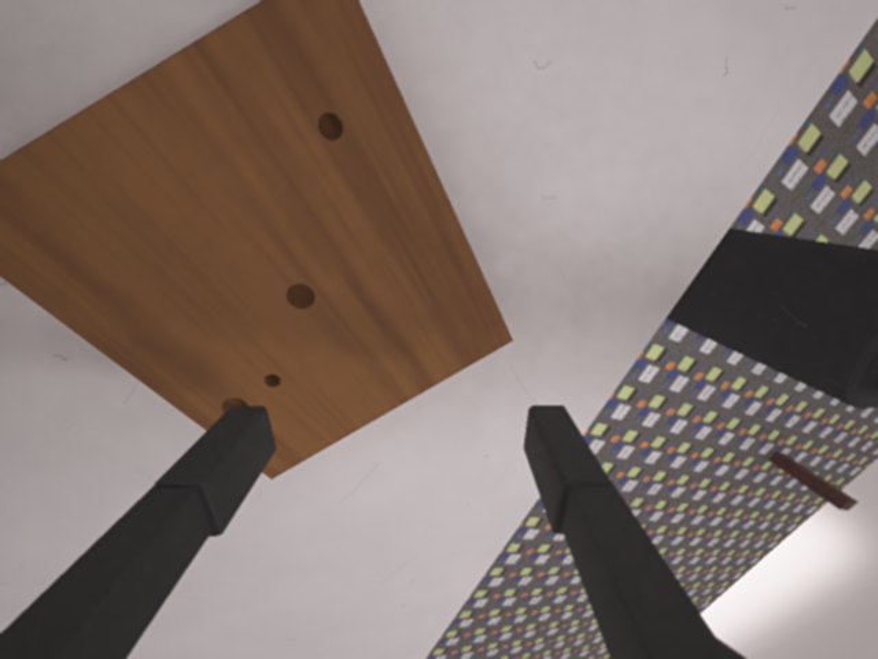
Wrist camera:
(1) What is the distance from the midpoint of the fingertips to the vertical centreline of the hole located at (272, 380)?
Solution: 3.9 cm
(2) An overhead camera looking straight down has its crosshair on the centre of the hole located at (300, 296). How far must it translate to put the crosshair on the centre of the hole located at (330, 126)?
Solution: 4.7 cm
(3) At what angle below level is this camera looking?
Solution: 61 deg
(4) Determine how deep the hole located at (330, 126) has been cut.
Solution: 0.4 cm
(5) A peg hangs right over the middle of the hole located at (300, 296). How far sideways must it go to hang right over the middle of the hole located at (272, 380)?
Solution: 3.2 cm
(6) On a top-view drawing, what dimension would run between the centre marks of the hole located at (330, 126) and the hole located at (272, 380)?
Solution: 7.9 cm
